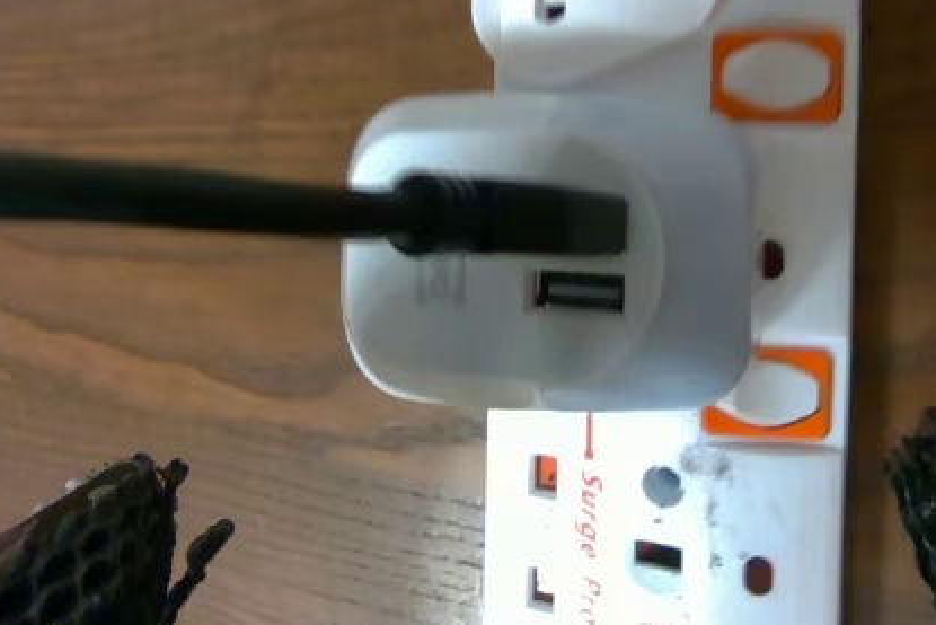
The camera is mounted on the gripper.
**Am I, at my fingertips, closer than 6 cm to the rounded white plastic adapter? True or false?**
True

